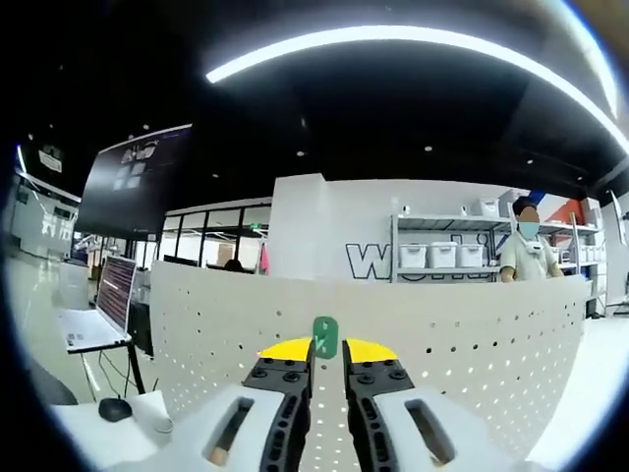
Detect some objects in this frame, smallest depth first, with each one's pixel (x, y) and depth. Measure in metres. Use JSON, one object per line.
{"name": "green plastic tag", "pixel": [325, 331], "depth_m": 0.188}
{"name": "white storage bin", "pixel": [468, 255], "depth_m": 1.810}
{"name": "white storage bin", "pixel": [441, 255], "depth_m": 1.885}
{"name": "white storage bin", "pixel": [488, 207], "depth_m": 1.886}
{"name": "white storage bin", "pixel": [412, 256], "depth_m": 1.972}
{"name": "metal shelf", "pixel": [471, 223], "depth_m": 2.073}

